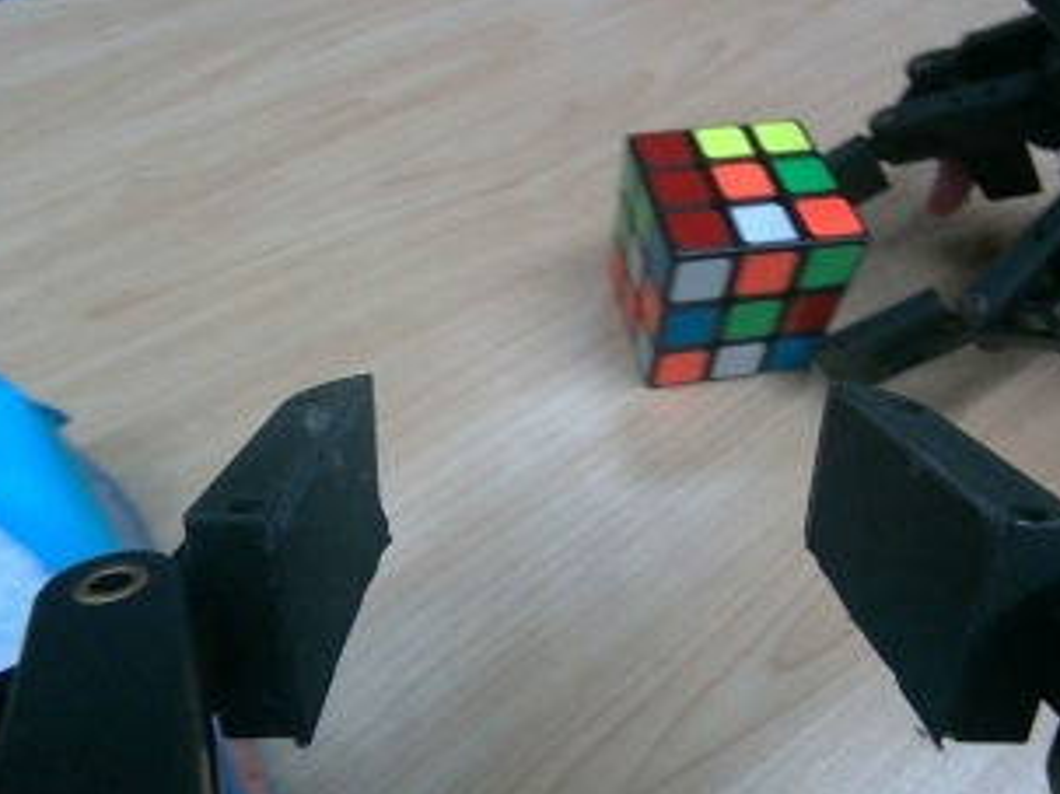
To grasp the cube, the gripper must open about 8 centimetres.
